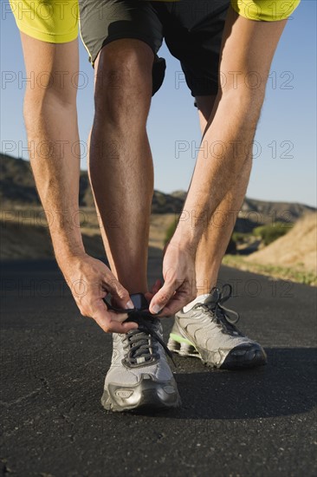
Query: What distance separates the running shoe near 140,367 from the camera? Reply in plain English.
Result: 118.0 cm or so.
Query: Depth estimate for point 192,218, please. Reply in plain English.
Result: Roughly 119.9 cm from the viewpoint.
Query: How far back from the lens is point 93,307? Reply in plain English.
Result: 110.1 cm from the camera.
